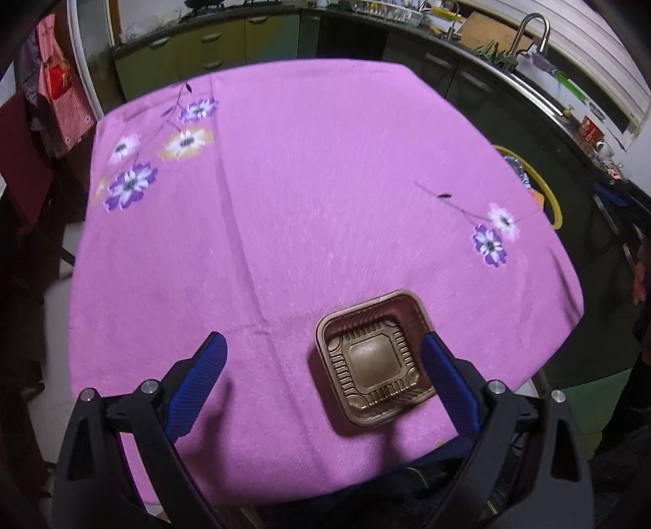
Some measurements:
[request] Point to a brown plastic tray. Write "missing" for anything that's not in the picture.
[reply] (374,358)
[request] Work out how far the pink tablecloth seen at (285,195) is from the camera's viewpoint. Use a full sentence. Write "missing" for anything that's not in the picture.
[reply] The distance between the camera and the pink tablecloth seen at (285,195) comes out to 8.3in.
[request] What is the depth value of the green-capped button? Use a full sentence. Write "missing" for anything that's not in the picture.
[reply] missing
